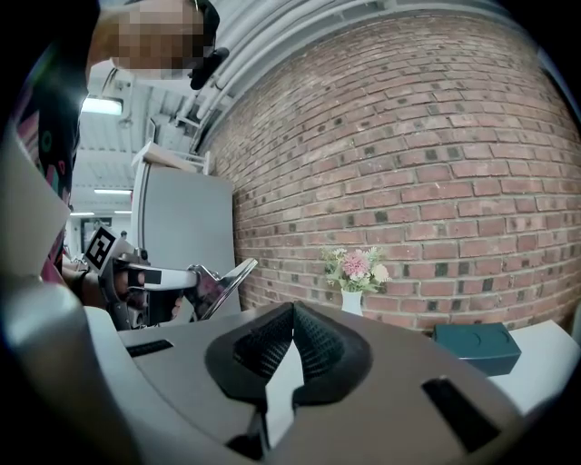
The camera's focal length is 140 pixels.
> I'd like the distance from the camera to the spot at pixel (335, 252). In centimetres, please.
40.6 centimetres from the camera.
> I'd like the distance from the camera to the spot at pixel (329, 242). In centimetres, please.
52.5 centimetres from the camera.
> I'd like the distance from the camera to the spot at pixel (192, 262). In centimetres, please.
63.0 centimetres from the camera.
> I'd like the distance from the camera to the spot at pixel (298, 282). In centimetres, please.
62.1 centimetres from the camera.
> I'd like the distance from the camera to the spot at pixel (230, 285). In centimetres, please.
19.0 centimetres from the camera.
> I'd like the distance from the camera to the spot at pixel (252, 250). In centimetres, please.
82.7 centimetres from the camera.
